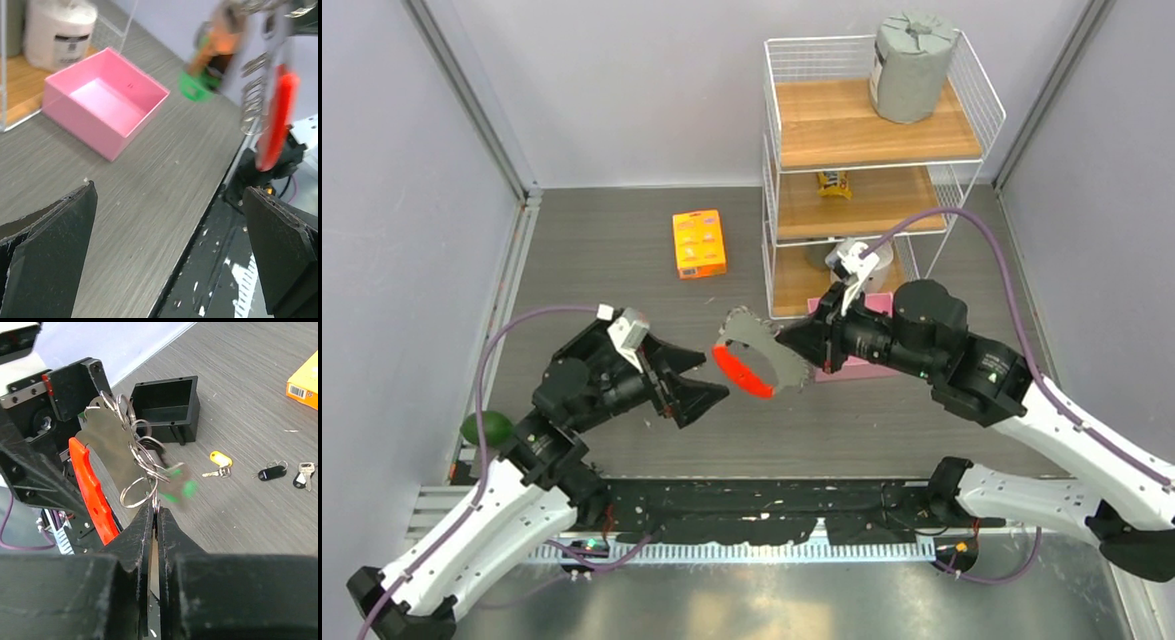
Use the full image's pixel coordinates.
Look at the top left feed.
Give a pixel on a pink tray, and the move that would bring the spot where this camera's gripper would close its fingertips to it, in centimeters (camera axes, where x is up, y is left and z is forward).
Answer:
(107, 136), offset (5.5, 8.7, 26.2)

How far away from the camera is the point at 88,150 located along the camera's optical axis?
1.457 feet

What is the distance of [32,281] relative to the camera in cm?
8.3

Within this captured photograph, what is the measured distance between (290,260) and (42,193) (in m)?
0.350

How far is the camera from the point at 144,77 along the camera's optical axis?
508 mm

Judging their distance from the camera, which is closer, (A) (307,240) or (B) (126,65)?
(A) (307,240)

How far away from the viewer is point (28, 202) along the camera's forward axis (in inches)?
13.97

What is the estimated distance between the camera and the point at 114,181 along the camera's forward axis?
43.0cm

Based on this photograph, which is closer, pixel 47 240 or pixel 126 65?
pixel 47 240

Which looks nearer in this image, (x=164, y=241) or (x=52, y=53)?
(x=164, y=241)

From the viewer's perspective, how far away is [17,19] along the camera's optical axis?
425mm

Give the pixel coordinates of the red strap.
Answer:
[276,119]

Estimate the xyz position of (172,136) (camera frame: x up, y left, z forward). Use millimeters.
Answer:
(47, -30, 555)

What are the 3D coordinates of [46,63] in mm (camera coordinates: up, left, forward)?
(170, 199, 475)

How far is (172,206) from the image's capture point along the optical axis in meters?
0.451

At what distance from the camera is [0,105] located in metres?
0.410

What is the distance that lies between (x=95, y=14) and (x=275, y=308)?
1.655 ft

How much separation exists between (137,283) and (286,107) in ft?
1.074

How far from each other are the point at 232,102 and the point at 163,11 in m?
0.330
